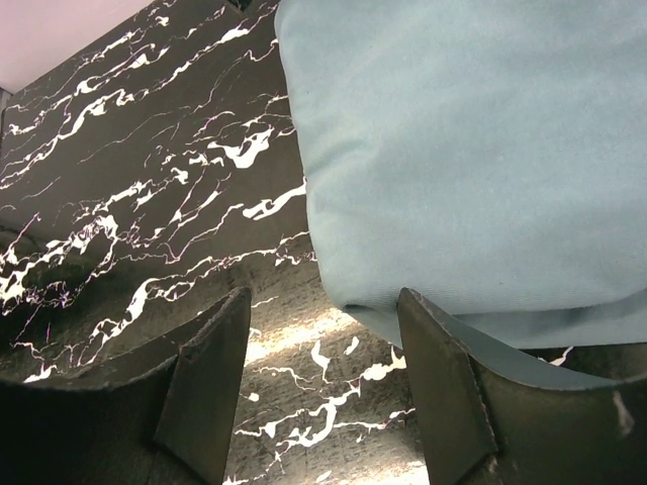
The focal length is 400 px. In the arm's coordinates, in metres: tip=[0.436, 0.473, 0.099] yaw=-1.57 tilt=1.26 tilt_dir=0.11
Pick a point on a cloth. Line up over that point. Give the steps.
Cloth: at (472, 130)
Where the gripper would land: (340, 309)
Error right in the picture ≈ 0.064 m
Error up in the picture ≈ 0.081 m
Picture right, in the arm's axes = (cos(yaw), sin(yaw)) = (cos(-1.57), sin(-1.57)) = (0.001, -1.000)
Picture up, in the arm's axes = (-sin(yaw), cos(yaw)) = (1.000, 0.001)
Move = error right · picture right + error up · picture up = 0.064 · (0.001, -1.000) + 0.081 · (1.000, 0.001) = (0.081, -0.064) m
New position = tip + move = (0.436, 0.473) + (0.081, -0.064) = (0.517, 0.409) m
Length of the move = √(0.081² + (-0.064)²) = 0.103 m
Lined up already (within 0.02 m)? 0.103 ≥ 0.02, so no
